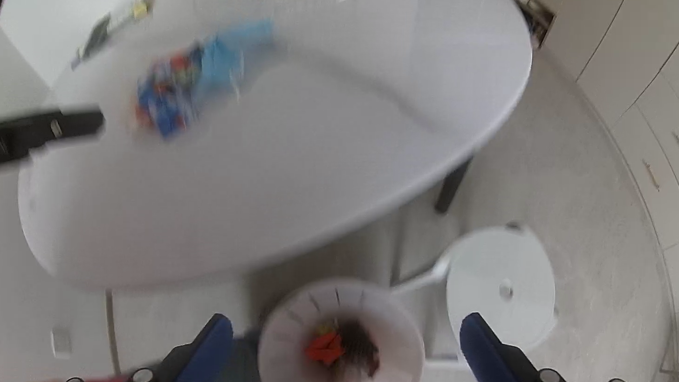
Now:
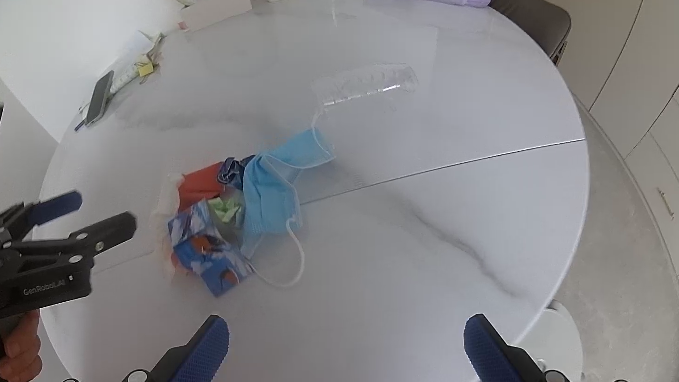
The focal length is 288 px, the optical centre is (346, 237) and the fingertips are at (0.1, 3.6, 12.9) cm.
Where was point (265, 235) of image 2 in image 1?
[214, 88]
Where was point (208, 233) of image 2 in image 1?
[168, 84]
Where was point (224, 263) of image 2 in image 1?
[175, 106]
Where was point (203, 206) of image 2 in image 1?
[167, 64]
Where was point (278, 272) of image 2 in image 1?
[225, 116]
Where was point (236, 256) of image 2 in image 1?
[187, 104]
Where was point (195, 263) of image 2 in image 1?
[153, 107]
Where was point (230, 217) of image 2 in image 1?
[189, 79]
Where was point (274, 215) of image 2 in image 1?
[223, 72]
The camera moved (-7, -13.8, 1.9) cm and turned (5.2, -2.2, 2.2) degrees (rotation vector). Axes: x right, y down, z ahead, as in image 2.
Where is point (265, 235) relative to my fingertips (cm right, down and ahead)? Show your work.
Same point in image 1: (214, 88)
Lens distortion: too large to triangulate
Depth ≈ 29.2 cm
Right of the camera ≈ -8.5 cm
Down from the camera ≈ -0.3 cm
From the fingertips = (right, down, depth) - fingertips = (-8.5, -0.3, 29.2) - (0.1, 3.6, 12.9) = (-8.6, -3.9, 16.3) cm
If I closed now, would that point be between the fingertips? no
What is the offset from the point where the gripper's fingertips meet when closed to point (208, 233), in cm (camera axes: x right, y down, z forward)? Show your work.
Same point in image 1: (168, 84)
Lens distortion: too large to triangulate
Depth ≈ 23.8 cm
Right of the camera ≈ -12.5 cm
Down from the camera ≈ -0.4 cm
From the fingertips = (right, down, depth) - fingertips = (-12.5, -0.4, 23.8) - (0.1, 3.6, 12.9) = (-12.6, -4.0, 10.9) cm
If I closed now, would that point be between the fingertips? no
